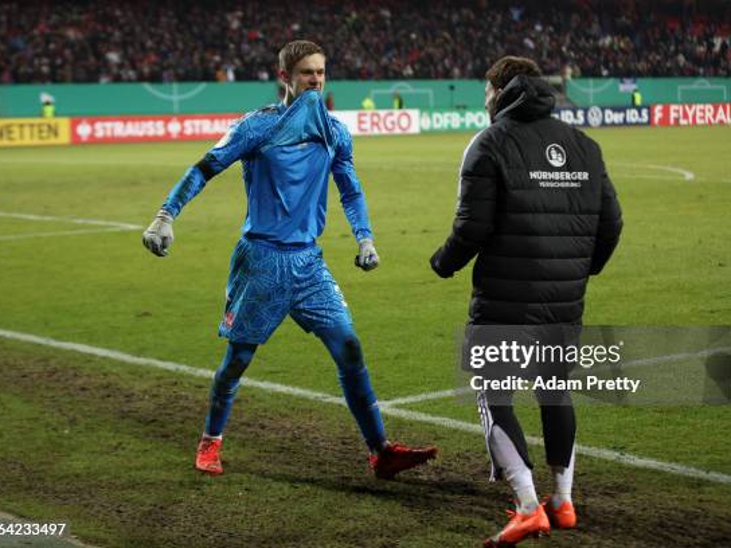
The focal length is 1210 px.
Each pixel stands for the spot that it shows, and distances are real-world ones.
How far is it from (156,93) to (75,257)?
109ft

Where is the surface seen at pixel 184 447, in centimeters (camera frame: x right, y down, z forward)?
(-91, 88, 615)

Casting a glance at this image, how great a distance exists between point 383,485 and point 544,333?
1369 millimetres

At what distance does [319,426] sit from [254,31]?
153ft

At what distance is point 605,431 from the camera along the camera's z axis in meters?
6.17

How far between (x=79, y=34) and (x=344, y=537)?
44995mm

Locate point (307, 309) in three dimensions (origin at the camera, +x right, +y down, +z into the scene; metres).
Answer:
(-0.27, 0.16, 5.55)

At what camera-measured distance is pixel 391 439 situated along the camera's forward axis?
20.2 ft

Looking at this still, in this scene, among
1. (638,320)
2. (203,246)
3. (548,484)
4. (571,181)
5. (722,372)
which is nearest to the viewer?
(571,181)

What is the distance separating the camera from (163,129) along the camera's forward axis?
140 feet

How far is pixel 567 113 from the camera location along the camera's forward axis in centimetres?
4522

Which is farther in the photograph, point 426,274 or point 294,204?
point 426,274

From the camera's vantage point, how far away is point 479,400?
15.0 ft

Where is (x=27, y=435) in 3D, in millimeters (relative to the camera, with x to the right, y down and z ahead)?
(-1764, 845, 6358)

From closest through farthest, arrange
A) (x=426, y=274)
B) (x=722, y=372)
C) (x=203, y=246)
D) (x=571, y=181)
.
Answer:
(x=571, y=181) < (x=722, y=372) < (x=426, y=274) < (x=203, y=246)

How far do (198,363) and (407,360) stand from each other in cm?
142

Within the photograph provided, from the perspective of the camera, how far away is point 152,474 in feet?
18.5

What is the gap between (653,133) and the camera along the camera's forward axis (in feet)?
130

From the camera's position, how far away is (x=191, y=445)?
6211mm

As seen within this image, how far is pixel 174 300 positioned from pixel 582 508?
643 centimetres

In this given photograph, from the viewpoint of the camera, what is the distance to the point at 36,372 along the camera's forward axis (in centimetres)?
797

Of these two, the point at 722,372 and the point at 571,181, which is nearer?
the point at 571,181

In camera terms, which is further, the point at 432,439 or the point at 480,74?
the point at 480,74
